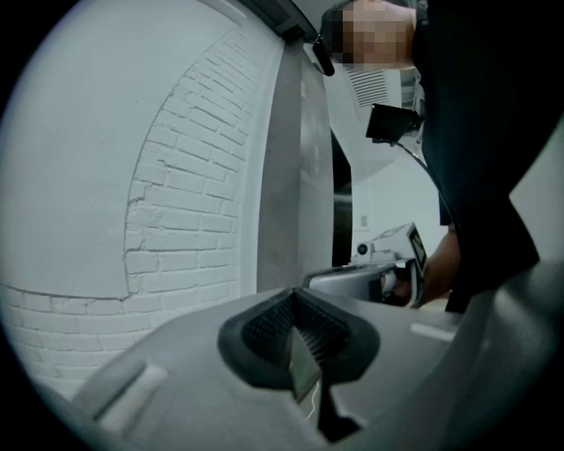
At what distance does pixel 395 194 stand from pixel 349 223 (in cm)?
124.2

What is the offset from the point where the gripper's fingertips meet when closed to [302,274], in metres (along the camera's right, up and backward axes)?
(0.057, -0.129, -0.357)

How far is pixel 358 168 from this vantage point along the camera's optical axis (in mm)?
2870

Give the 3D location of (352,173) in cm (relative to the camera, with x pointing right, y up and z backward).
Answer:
(168.1, 128.6, -295.2)

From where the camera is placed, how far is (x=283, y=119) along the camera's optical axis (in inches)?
21.06

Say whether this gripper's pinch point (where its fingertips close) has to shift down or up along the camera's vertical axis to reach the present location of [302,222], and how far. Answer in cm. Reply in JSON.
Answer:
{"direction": "up", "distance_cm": 6.2}

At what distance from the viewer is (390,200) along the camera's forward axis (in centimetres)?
245.1

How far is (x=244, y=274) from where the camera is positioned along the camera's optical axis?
529 mm

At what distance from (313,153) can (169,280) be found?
72.1 cm

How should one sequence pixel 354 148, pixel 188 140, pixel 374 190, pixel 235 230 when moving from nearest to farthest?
pixel 188 140 → pixel 235 230 → pixel 354 148 → pixel 374 190

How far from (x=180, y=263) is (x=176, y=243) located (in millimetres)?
65

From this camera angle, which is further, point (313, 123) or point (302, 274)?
point (313, 123)

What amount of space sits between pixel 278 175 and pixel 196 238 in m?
0.384

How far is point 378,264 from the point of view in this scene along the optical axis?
13.5cm

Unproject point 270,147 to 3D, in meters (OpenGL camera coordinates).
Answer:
(-0.065, 0.362, -0.565)

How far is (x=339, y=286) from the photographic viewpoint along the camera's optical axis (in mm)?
107

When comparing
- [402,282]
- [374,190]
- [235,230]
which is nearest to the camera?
[402,282]

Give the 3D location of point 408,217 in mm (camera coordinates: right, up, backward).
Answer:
(2614, 166, -2208)

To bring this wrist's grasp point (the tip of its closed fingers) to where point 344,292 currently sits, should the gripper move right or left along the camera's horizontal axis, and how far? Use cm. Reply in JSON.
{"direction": "right", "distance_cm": 4.5}

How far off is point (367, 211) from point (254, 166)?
298.2 centimetres

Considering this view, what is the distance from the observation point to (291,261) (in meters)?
0.456

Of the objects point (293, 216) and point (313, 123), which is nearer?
point (293, 216)

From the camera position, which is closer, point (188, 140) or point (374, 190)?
point (188, 140)

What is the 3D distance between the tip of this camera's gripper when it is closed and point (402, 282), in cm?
13.3

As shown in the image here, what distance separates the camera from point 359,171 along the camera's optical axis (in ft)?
9.420

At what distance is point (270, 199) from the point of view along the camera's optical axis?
53.8 cm

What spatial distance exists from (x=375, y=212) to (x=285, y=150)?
2.944m
